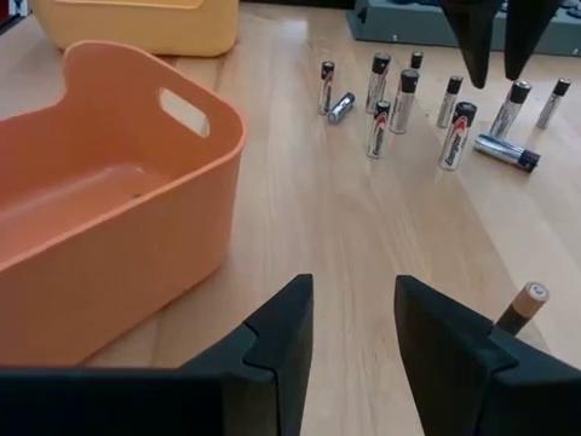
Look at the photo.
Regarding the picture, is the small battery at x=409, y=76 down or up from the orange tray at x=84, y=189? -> Up
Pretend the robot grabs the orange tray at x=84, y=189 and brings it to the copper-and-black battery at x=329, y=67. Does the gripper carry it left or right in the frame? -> Right
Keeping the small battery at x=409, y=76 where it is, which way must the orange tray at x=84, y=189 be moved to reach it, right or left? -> Right
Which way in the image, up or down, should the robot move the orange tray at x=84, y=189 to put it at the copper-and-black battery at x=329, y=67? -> Up
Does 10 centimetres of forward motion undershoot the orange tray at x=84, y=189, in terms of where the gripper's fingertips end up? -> Yes
